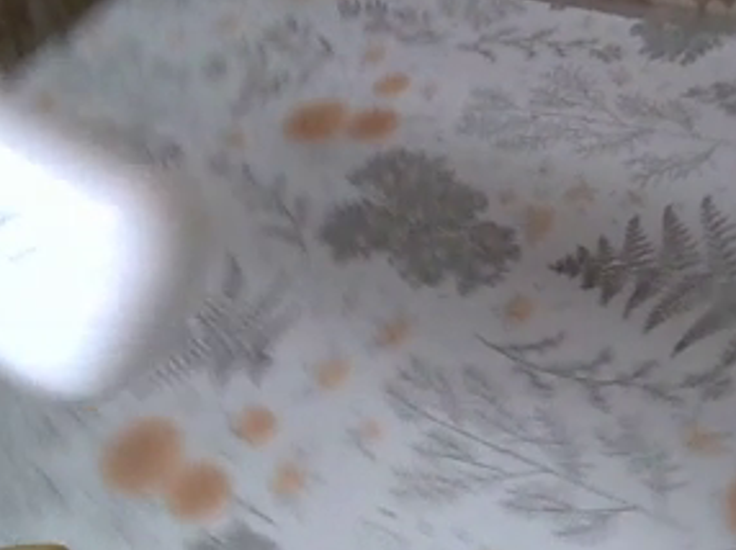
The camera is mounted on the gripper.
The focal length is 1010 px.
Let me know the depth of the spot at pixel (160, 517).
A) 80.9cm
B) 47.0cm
B
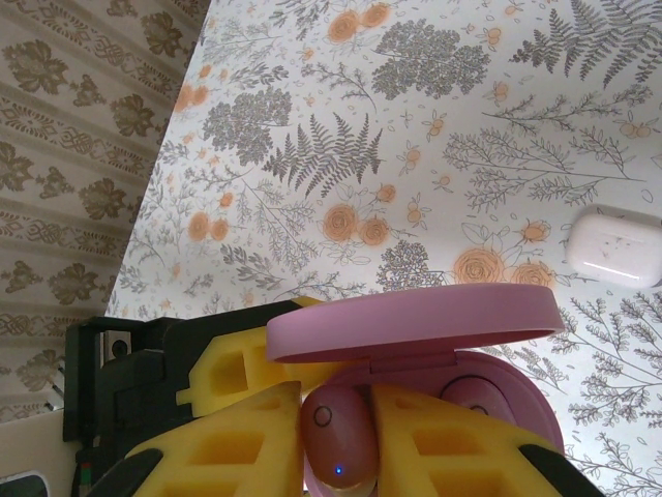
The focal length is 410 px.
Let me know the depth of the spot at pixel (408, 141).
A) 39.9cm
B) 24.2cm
A
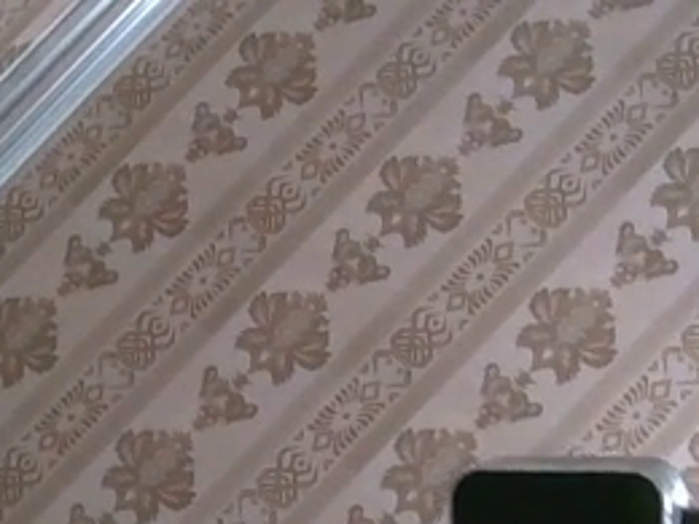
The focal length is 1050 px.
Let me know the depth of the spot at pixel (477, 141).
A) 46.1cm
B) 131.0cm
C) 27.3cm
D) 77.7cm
D
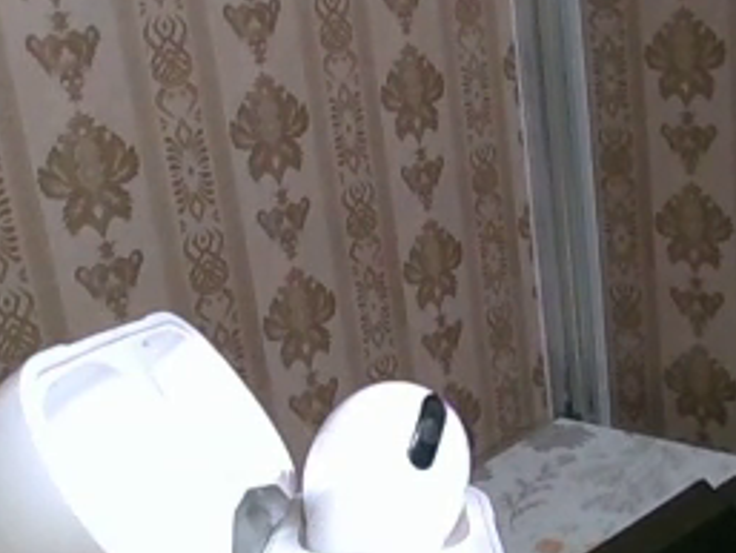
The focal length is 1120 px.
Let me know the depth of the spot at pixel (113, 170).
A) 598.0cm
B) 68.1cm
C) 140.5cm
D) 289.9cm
B
